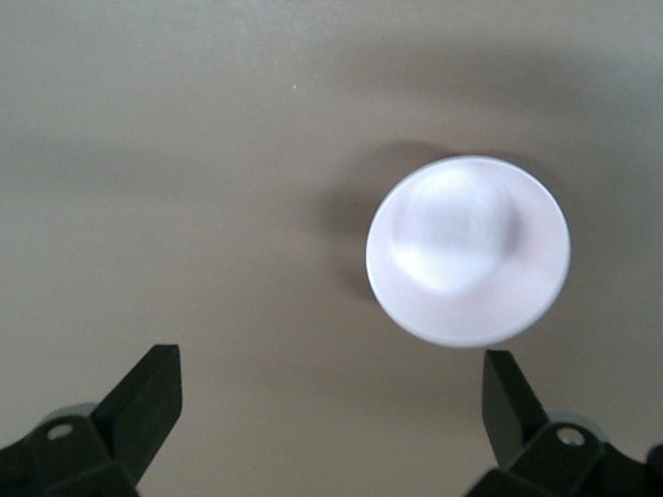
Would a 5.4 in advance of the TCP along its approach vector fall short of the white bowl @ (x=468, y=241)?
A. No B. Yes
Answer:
B
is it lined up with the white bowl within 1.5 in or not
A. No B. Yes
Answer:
A
